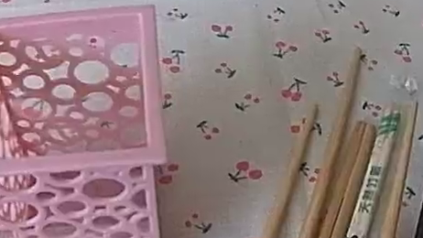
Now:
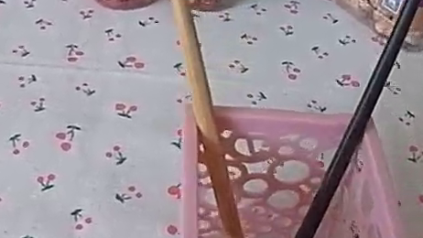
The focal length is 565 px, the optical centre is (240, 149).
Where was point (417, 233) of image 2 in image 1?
[271, 127]
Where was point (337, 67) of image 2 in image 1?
out of view
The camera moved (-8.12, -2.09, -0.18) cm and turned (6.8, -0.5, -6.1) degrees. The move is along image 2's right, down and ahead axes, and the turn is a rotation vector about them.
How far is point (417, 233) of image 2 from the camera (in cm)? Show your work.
In image 1: (271, 127)
Lens distortion: too large to triangulate
Depth by eye ≈ 31.4 cm
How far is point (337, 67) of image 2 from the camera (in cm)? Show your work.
In image 1: out of view, so can't triangulate
Depth by eye ≈ 40.2 cm
